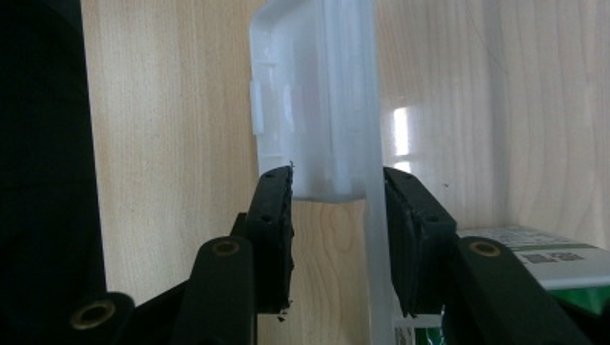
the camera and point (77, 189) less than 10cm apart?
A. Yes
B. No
B.
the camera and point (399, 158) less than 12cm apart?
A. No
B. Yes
A.
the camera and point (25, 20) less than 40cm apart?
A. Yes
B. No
A.
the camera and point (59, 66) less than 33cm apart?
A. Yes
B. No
A.
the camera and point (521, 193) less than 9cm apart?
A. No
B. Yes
A.
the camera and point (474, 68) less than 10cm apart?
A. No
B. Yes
A.
